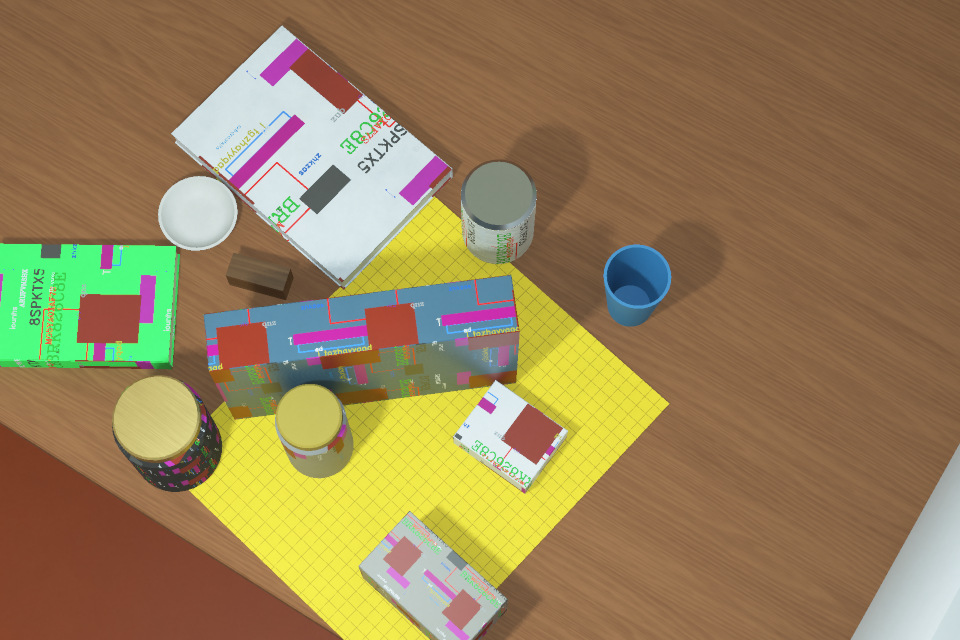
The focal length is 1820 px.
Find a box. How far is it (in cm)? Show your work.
Pixel: (367, 345)
Endpoints: (209, 368), (518, 328)
Span in the image = sqrt((518 - 209)^2 + (368 - 328)^2) = 312 px
Actual span ≈ 28.2 cm
Depth = focal length * actual span / span in the image = 1820 * 28.2 / 312 = 164.5 cm
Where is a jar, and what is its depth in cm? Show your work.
Pixel: (166, 433)
Endpoints: (130, 461), (204, 405)
Span in the image = sqrt((204 - 130)^2 + (461 - 405)^2) = 93 px
Actual span ≈ 8.6 cm
Depth = focal length * actual span / span in the image = 1820 * 8.6 / 93 = 168.3 cm
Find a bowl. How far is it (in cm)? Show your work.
Pixel: (197, 213)
Endpoints: (158, 213), (236, 213)
Span in the image = 236 - 158 = 78 px
Actual span ≈ 8.0 cm
Depth = focal length * actual span / span in the image = 1820 * 8.0 / 78 = 186.7 cm
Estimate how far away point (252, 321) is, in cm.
166.2
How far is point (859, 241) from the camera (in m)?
1.879
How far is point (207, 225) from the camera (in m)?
1.881
